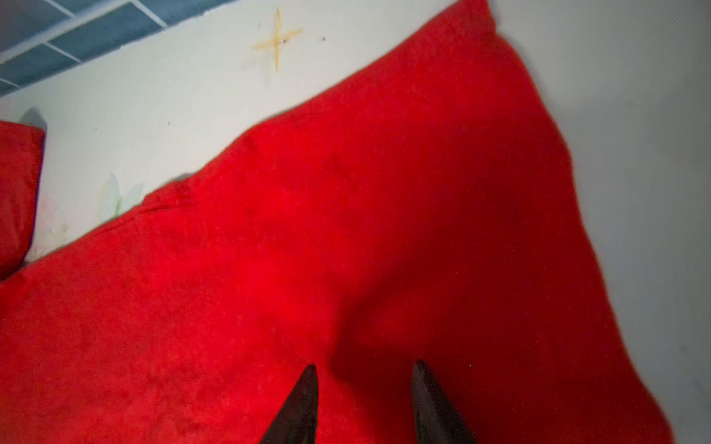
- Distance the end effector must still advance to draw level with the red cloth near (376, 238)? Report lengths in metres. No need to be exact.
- Approximately 0.03 m.
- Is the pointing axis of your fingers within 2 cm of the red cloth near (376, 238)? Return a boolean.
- False
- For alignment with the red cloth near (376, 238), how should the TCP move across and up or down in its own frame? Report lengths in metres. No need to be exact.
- Right 0.01 m, up 0.04 m.
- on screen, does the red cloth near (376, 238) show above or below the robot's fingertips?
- Above.
